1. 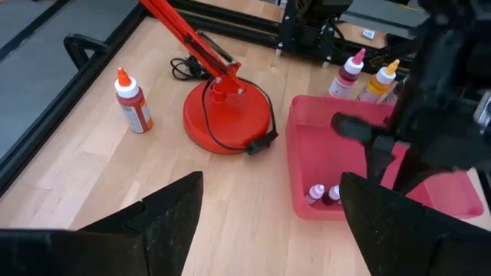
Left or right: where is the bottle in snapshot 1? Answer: Left
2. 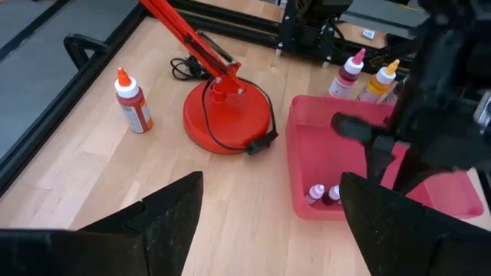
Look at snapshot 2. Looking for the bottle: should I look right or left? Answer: Left
